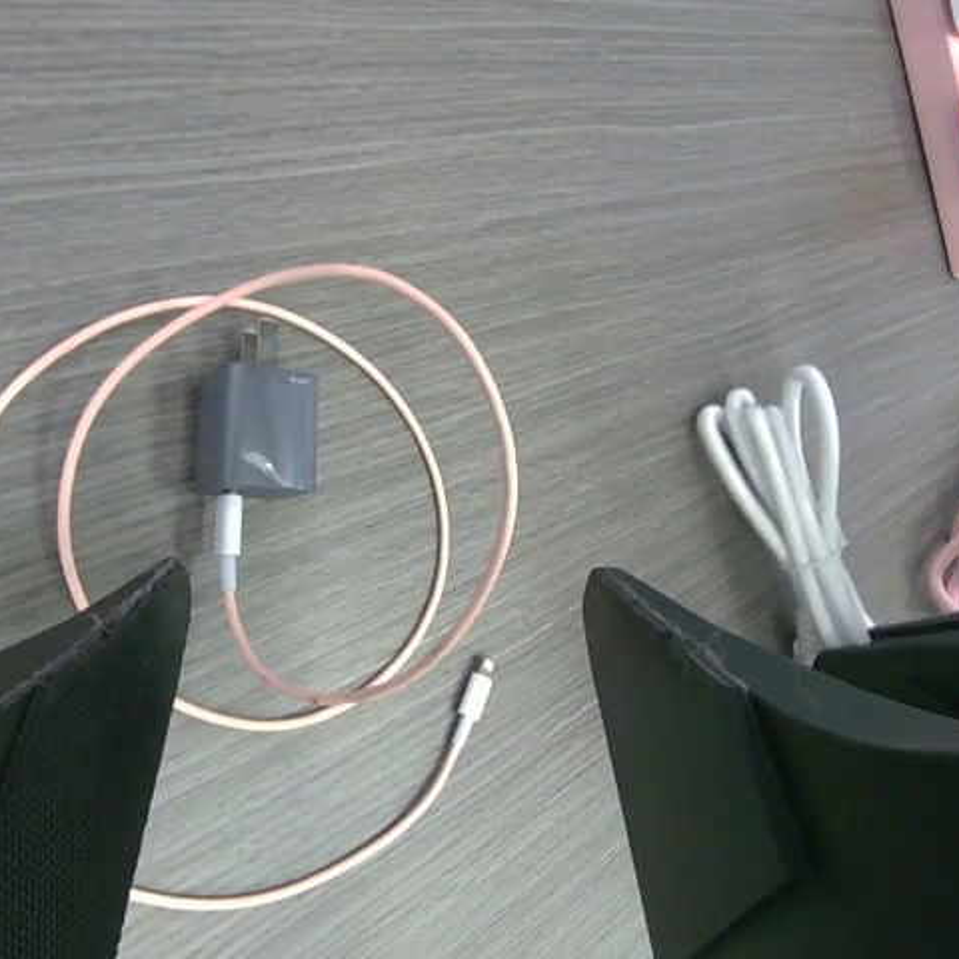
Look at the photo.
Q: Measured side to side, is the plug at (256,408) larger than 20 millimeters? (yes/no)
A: yes
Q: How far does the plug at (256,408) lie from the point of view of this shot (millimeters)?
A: It's roughly 208 millimeters from the lens.
